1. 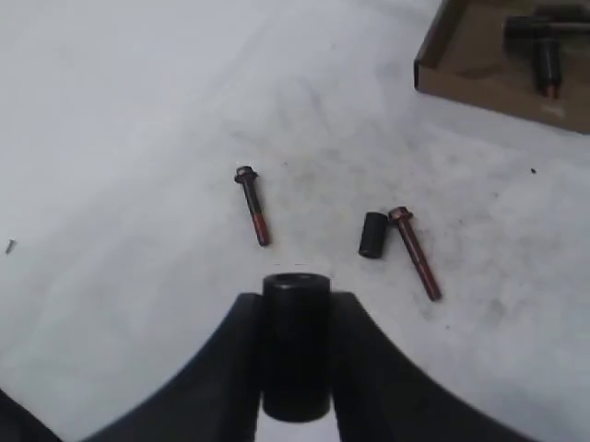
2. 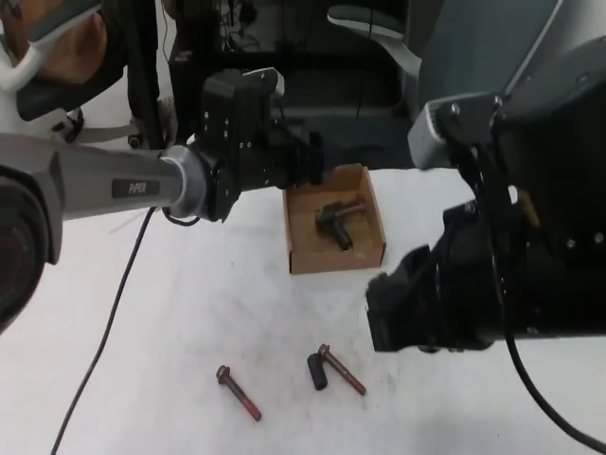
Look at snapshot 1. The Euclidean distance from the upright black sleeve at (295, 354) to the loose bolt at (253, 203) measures 280 mm.
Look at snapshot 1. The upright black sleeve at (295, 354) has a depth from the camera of 108 mm.
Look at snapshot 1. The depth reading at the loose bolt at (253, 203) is 383 mm.
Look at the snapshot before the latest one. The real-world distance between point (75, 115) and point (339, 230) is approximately 315 mm.
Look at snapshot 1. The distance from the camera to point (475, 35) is 413 mm.
